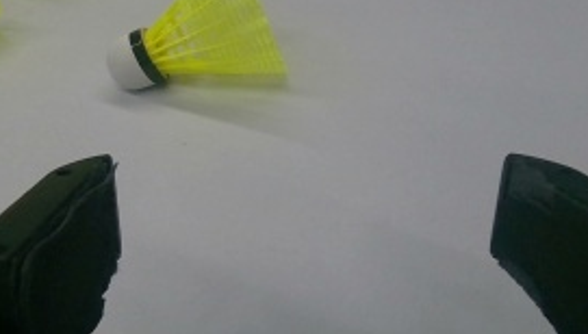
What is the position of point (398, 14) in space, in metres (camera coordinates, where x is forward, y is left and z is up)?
(0.271, -0.059, 0.088)

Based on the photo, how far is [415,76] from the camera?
22.8 cm

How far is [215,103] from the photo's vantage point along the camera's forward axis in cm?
21.7

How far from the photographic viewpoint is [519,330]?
0.14 meters

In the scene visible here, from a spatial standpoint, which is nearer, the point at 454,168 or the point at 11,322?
the point at 11,322

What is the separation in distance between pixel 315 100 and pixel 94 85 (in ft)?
0.36

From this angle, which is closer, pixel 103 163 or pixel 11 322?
pixel 11 322

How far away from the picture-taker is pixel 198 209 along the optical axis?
0.17 m

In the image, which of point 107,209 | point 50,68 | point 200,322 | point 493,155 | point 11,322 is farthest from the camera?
point 50,68

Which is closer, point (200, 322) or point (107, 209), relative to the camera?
point (107, 209)

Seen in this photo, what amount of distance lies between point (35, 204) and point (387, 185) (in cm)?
13.1

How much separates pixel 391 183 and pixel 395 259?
34 mm

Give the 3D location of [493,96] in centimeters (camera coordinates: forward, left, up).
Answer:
(21.6, -8.9, 3.2)

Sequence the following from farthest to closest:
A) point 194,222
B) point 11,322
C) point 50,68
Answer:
point 50,68
point 194,222
point 11,322

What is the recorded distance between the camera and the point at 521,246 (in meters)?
0.09

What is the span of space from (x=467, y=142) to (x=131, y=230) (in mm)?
135

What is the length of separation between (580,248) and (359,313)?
0.251 ft

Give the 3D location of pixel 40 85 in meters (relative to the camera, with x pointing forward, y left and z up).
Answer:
(0.231, 0.129, 0.041)

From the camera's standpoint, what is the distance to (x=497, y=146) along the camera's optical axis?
0.633 ft

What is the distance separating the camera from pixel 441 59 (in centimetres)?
23.8

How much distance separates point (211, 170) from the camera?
0.609 feet

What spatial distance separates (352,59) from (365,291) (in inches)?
5.12

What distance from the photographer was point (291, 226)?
0.17 metres
